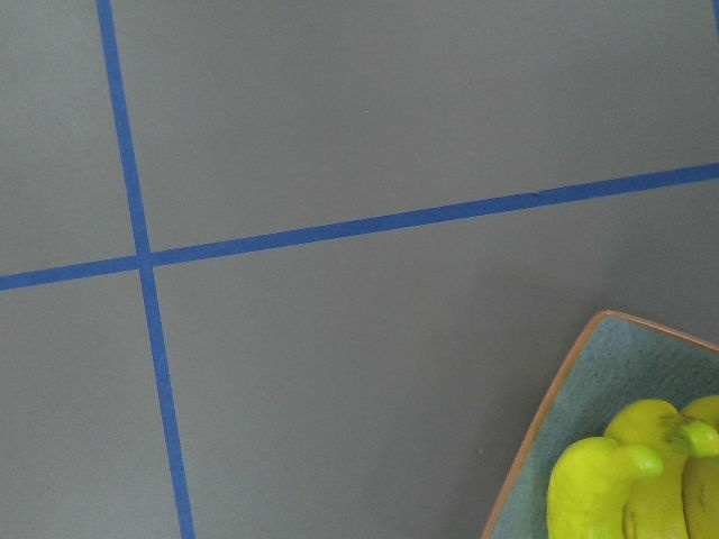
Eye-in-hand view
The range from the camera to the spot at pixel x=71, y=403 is 37.1 centimetres.
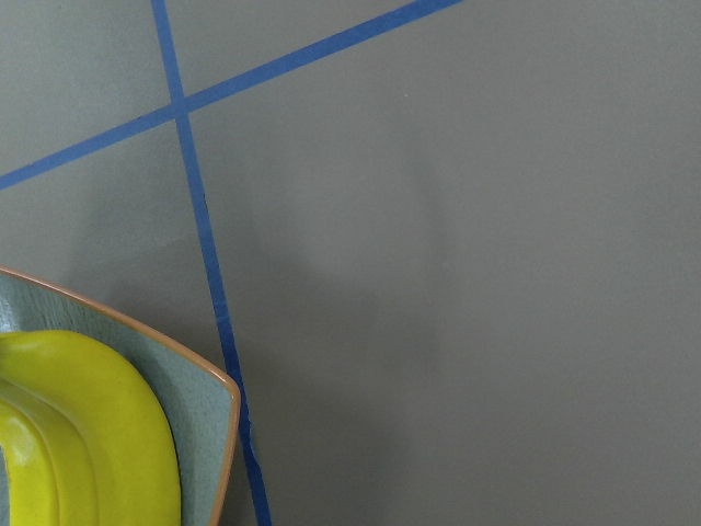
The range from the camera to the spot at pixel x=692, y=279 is 23.6 centimetres.
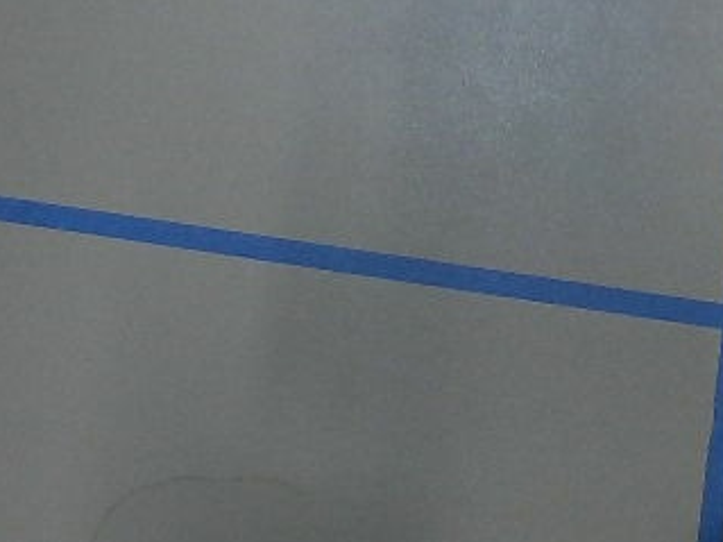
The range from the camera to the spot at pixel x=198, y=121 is 43.4 centimetres.
